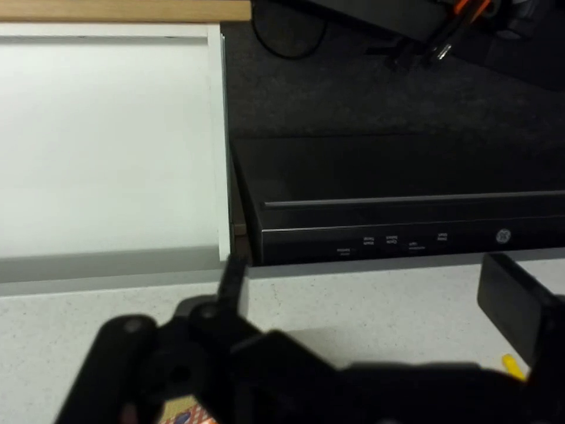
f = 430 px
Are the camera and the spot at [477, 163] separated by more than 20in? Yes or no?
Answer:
yes
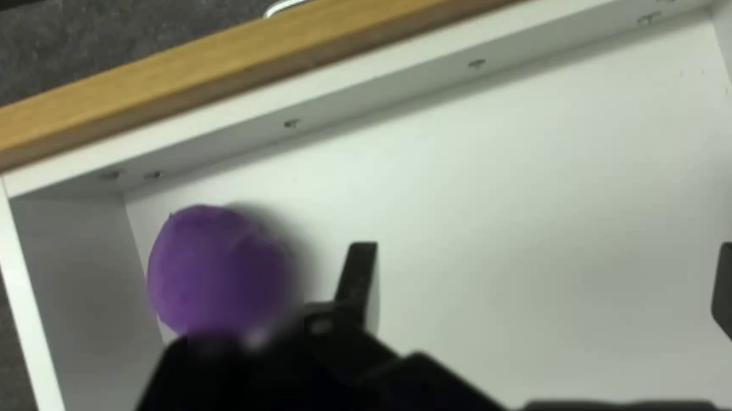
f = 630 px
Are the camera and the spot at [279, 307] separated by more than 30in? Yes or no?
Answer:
no
